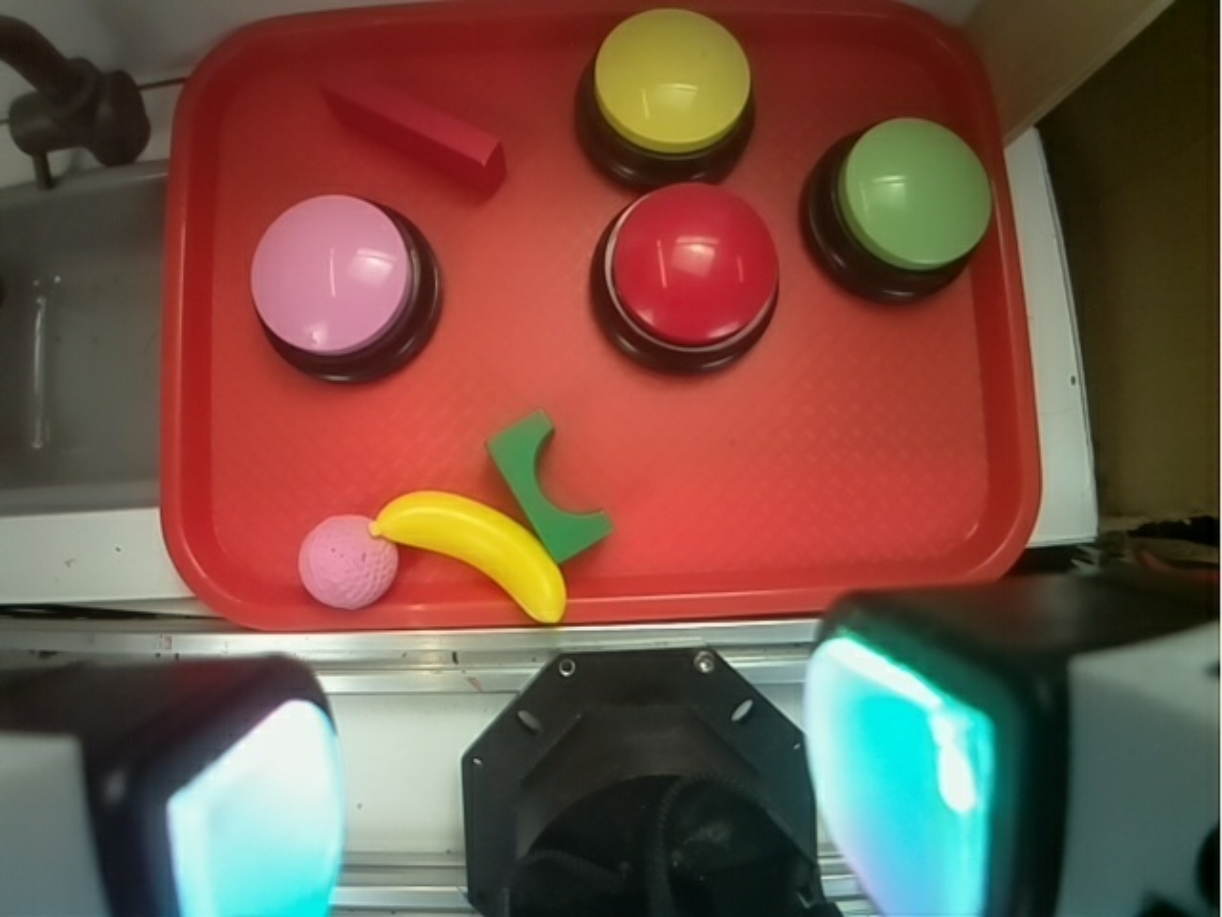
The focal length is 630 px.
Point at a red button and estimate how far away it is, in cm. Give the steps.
Position in the image: (688, 266)
Edge pixels: (606, 265), (778, 265)
Size in the image = 778 − 606 = 172 px
True size ≈ 7.7 cm
Distance from the camera = focal length × true size / size in the image = 630 × 7.7 / 172 = 28.2 cm
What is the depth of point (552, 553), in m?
0.286
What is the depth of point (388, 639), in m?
0.300
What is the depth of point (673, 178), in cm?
30.0
